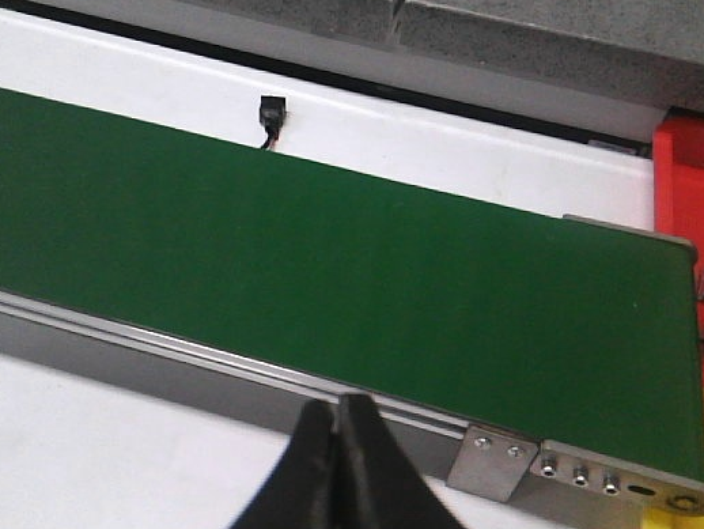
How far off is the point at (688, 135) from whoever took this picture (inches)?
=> Around 20.6 in.
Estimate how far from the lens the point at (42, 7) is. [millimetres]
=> About 635 mm from the camera.
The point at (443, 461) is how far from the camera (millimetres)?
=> The depth is 349 mm.
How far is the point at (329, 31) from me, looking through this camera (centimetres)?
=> Close to 54.5 cm.
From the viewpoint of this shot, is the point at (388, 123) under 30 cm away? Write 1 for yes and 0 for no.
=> 0
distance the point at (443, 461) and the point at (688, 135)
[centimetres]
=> approx 33.9 cm
